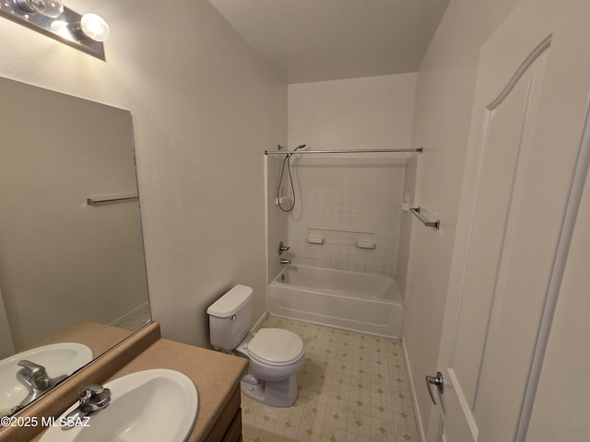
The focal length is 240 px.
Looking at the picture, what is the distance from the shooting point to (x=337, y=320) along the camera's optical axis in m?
2.50

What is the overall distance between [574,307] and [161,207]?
1.41 m

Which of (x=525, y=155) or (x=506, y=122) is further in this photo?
(x=506, y=122)

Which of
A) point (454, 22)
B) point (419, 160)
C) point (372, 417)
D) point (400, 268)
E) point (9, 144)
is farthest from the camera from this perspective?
point (400, 268)

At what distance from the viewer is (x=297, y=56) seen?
2154 millimetres

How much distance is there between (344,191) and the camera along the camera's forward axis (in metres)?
2.91

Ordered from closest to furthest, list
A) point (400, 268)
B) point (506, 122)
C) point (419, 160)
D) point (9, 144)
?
point (506, 122) → point (9, 144) → point (419, 160) → point (400, 268)

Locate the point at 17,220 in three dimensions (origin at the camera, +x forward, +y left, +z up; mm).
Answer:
(727, 846, 1)

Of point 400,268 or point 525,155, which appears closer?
point 525,155

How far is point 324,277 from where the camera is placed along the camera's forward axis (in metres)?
3.07

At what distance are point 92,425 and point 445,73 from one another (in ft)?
7.44

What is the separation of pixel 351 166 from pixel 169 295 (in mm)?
2311

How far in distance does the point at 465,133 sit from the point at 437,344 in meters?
1.03

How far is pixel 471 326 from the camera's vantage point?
0.64 metres

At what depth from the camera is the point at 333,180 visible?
2.93 metres

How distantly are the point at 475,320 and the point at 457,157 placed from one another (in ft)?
2.69

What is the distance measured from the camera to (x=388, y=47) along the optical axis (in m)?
1.98

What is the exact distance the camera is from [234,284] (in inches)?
76.6

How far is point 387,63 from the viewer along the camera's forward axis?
227cm

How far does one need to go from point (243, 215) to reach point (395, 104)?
201 centimetres

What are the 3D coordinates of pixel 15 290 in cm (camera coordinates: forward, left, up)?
(74, 86, -21)

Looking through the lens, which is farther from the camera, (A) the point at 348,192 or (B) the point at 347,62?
(A) the point at 348,192

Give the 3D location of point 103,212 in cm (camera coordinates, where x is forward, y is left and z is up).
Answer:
(97, 78, 4)
